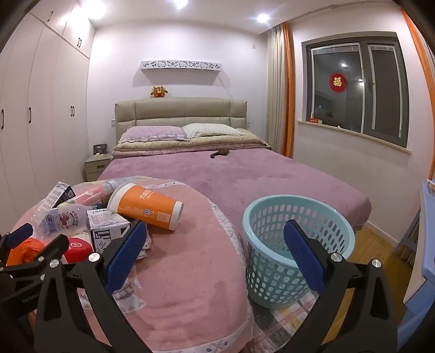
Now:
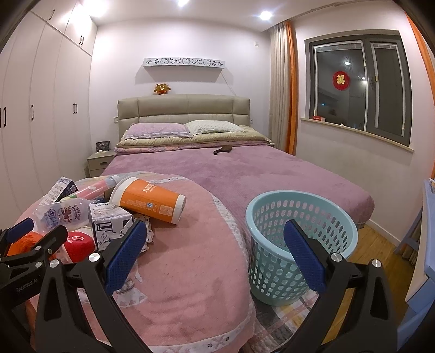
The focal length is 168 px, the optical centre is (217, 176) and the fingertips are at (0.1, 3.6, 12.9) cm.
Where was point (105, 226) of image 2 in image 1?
[104, 234]
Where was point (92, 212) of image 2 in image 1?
[89, 219]
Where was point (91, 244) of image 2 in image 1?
[89, 250]
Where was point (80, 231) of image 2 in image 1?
[79, 237]
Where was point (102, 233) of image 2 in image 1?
[101, 241]
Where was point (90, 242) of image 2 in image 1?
[89, 249]
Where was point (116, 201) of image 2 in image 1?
[114, 208]
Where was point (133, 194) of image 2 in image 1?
[130, 200]
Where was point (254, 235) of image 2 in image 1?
[251, 240]
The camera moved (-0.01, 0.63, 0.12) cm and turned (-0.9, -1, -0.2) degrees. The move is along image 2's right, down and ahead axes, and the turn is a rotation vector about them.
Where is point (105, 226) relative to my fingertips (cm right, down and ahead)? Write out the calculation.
In image 1: (104, 234)
Lens distortion: too large to triangulate
Depth by eye ≈ 16.1 cm
Right of the camera ≈ -13.3 cm
Down from the camera ≈ 5.9 cm
Offset = (right, down, depth) − fingertips = (-13.3, 5.9, 16.1) − (0.1, 3.6, 12.9) = (-13.4, 2.3, 3.2) cm
Between the fingers? no
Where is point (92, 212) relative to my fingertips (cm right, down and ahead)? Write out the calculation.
In image 1: (89, 219)
Lens distortion: too large to triangulate
Depth by eye ≈ 17.7 cm
Right of the camera ≈ -17.1 cm
Down from the camera ≈ 4.9 cm
Offset = (right, down, depth) − fingertips = (-17.1, 4.9, 17.7) − (0.1, 3.6, 12.9) = (-17.2, 1.3, 4.8) cm
Between the fingers? no
